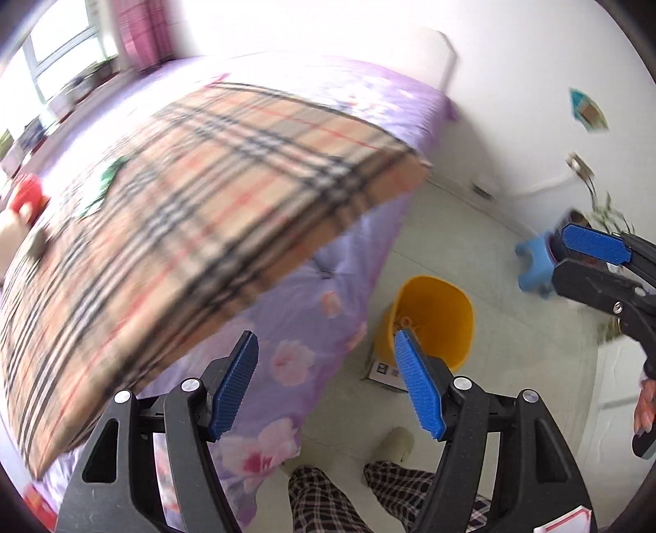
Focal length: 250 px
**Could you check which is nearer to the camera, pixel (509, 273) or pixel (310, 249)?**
Pixel (310, 249).

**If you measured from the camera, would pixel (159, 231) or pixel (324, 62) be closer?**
Pixel (159, 231).

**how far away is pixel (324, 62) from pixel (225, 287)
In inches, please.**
45.7 inches.

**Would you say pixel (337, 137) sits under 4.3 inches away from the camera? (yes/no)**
No.

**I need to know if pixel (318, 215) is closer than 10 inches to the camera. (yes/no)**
Yes.

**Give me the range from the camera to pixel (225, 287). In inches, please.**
5.7 inches.

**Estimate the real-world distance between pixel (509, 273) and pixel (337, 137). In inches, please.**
48.2 inches.

